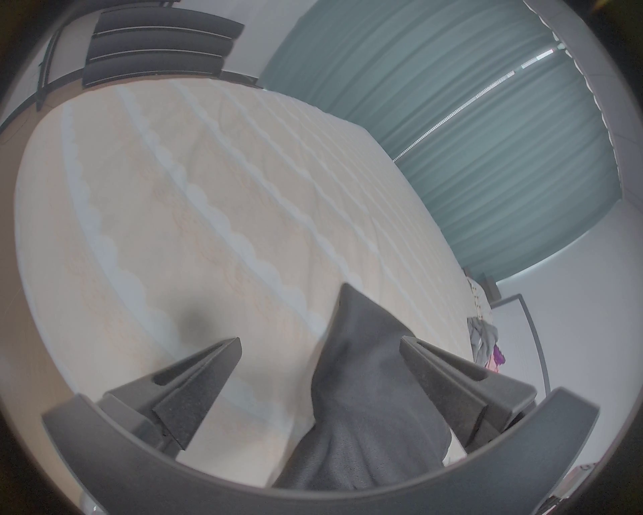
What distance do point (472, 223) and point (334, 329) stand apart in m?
1.806

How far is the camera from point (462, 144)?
974 mm

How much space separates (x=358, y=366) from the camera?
13.2cm

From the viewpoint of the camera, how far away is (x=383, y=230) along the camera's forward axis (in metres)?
0.330

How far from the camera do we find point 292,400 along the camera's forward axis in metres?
0.104

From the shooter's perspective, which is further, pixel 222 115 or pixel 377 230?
pixel 377 230

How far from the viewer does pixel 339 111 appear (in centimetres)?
125.6

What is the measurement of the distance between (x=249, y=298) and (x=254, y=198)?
0.097 m

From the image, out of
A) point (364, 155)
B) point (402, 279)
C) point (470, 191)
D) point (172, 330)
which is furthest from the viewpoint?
point (470, 191)

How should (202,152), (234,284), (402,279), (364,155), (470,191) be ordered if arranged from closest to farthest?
(234,284), (202,152), (402,279), (364,155), (470,191)

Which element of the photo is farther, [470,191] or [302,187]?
[470,191]

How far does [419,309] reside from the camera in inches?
11.78

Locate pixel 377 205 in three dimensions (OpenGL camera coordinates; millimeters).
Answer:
(129, 119, -376)

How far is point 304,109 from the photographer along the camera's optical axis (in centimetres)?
40.8

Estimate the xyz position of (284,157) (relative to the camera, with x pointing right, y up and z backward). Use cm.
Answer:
(-5.2, 14.3, -22.3)

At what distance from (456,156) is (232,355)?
5.688ft

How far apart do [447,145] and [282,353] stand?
1.694 meters

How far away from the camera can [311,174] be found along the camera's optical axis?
25.0cm

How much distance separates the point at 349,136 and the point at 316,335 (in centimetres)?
69.4

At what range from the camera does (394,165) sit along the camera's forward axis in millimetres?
1024

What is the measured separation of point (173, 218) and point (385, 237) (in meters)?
0.323

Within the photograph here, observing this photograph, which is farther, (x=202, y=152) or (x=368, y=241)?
(x=368, y=241)

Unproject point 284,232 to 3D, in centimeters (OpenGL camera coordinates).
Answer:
(-3.6, 2.5, -16.6)
